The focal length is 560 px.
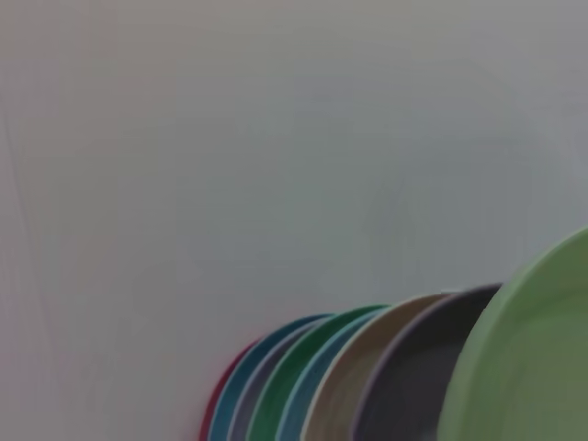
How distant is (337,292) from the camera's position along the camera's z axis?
46.1 centimetres

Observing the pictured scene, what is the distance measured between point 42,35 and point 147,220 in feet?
0.523

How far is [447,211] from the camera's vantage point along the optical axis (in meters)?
0.484

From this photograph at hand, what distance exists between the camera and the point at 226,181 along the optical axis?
1.496ft

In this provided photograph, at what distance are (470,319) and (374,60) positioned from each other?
0.296 meters

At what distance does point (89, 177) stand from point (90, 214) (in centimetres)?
2.8

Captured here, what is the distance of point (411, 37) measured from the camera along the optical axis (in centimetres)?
49.5

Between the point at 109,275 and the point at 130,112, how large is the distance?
12.7 cm

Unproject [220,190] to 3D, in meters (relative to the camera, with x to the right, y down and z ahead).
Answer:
(-0.054, -0.026, 0.454)

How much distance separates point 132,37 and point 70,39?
46 mm

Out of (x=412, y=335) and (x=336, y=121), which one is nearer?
(x=412, y=335)

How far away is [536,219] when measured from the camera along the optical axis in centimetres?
49.0

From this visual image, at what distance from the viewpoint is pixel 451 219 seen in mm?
483

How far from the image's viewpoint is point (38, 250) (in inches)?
16.42

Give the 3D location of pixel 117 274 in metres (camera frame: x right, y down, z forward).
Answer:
(-0.130, 0.039, 0.428)

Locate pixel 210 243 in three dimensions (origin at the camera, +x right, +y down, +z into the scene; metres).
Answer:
(-0.062, 0.017, 0.449)

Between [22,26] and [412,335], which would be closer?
[412,335]

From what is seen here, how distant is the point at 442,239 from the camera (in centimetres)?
48.0

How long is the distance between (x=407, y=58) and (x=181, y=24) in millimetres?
195

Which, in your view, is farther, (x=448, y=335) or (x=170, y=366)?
(x=170, y=366)

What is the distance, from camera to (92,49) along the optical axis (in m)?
0.433
